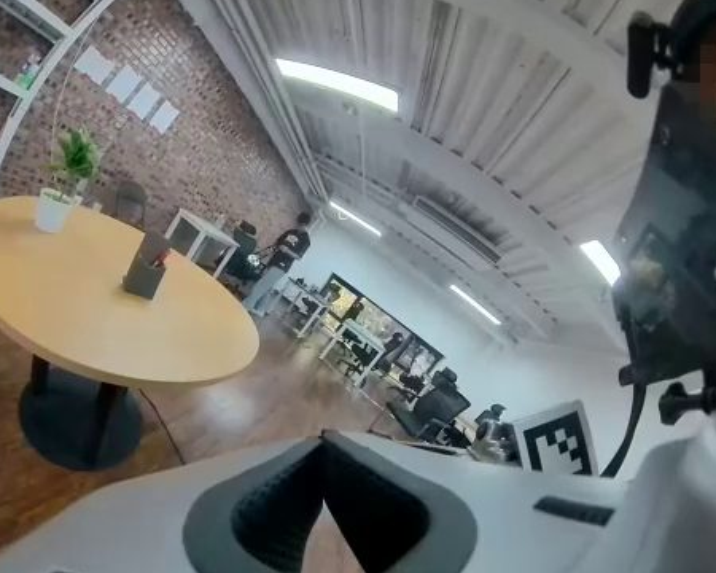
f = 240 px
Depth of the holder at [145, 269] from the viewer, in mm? Roughly 465 mm from the viewpoint.
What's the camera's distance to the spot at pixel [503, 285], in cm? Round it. Around 389 cm.
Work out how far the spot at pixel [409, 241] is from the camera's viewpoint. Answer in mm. Close to 4955 mm.
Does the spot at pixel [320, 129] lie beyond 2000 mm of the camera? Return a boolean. True
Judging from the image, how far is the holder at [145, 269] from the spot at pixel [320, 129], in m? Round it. Roughly 3.68 m.
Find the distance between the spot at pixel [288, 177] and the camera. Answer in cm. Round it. Close to 431 cm.
